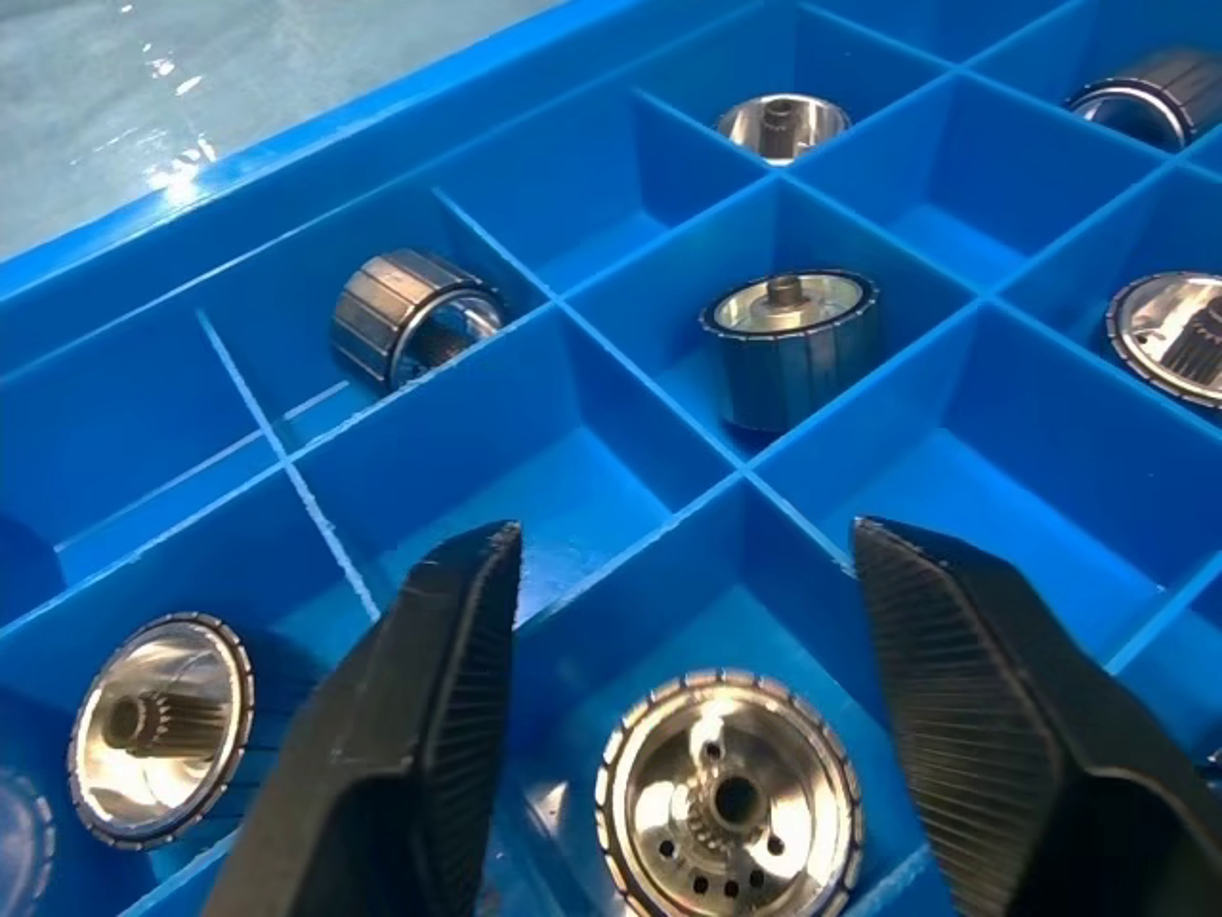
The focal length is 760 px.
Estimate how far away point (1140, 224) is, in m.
0.155
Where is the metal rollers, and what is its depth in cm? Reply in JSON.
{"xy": [728, 801], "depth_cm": 11.0}
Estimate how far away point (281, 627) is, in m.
0.147
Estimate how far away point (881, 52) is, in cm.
18.5
